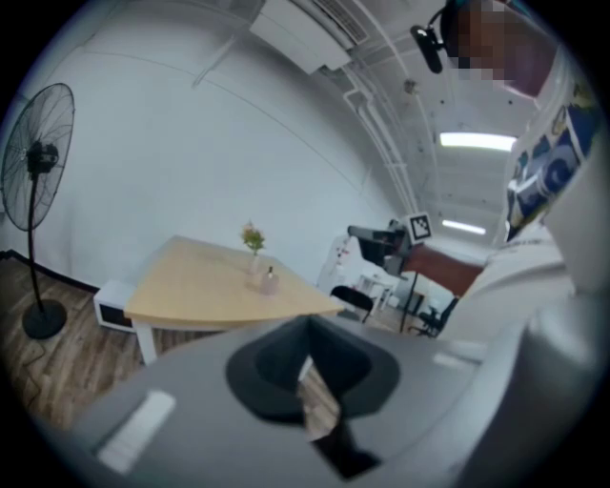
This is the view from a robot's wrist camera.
> Which is the closer of the two, pixel (248, 317) or pixel (369, 217)?
pixel (248, 317)
> How much distance separates the camera from pixel (191, 243)?
0.92m
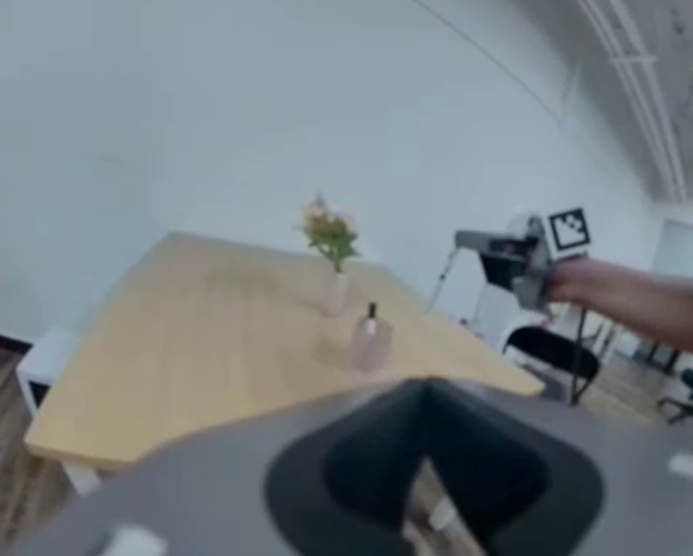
> Which is the closer of the two, pixel (456, 312) or pixel (536, 236)?
pixel (536, 236)
> How much distance separates the camera from pixel (512, 184)?
1.64m
